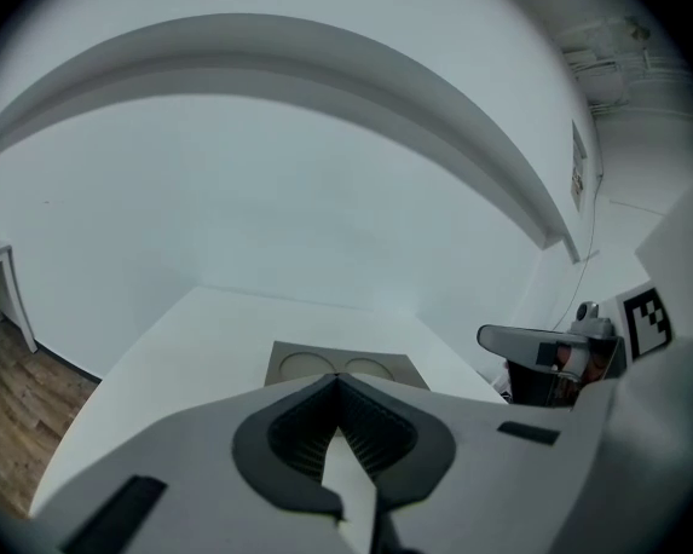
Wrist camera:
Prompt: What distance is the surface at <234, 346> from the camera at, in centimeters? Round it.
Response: 30 cm

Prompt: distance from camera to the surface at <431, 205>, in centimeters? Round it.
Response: 59 cm

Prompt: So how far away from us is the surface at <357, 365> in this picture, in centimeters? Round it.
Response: 26 cm

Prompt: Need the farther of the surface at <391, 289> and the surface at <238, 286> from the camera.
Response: the surface at <391, 289>

